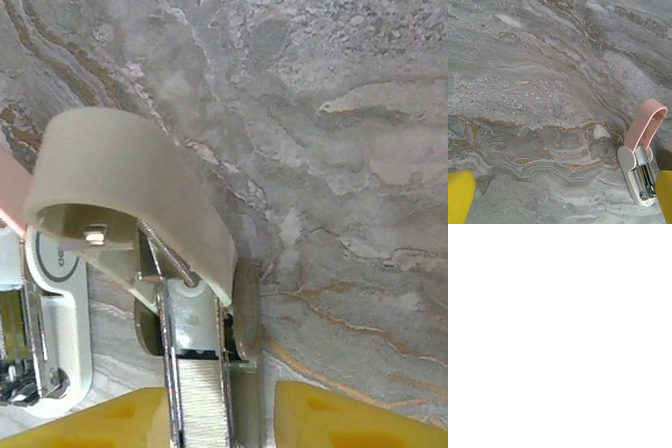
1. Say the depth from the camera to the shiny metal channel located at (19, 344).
0.131 m.
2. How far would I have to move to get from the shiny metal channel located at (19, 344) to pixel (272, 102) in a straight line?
0.099 m.
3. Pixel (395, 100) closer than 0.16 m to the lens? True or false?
True.
